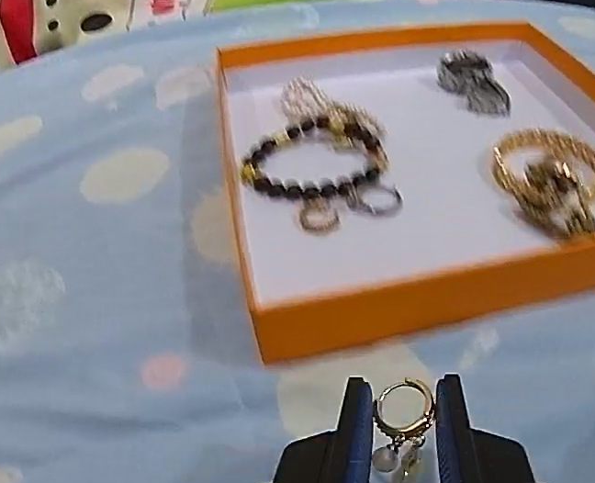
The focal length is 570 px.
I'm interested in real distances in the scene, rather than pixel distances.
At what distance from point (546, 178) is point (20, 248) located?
0.817ft

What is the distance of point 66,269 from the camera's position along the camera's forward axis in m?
0.241

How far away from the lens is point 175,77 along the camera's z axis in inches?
13.96

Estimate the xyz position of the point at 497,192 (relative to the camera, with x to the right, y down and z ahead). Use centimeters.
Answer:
(9.4, -2.4, 25.4)

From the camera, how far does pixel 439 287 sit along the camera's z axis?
7.16 inches

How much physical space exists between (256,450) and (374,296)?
63 mm

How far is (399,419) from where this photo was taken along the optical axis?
0.124 metres

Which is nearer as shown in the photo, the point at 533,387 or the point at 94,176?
the point at 533,387

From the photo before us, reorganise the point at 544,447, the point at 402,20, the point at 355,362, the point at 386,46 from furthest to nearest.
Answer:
the point at 402,20 > the point at 386,46 > the point at 355,362 > the point at 544,447

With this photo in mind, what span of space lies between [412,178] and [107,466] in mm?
185

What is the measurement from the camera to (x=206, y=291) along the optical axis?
22.5 centimetres

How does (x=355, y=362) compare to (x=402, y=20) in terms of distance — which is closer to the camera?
(x=355, y=362)

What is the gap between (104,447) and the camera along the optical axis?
178 mm

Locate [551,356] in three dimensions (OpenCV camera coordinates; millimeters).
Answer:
(89, 42, 184)

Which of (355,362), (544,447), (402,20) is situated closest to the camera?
(544,447)

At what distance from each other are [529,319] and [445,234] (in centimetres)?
5.7

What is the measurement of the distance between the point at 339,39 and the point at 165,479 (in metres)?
0.264

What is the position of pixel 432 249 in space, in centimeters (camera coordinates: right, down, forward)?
(5.7, 0.3, 23.2)

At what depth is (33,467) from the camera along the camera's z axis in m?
0.173

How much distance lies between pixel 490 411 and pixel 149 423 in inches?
4.55

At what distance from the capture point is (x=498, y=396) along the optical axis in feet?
0.577

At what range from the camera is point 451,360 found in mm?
188

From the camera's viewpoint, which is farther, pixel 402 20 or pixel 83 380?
pixel 402 20
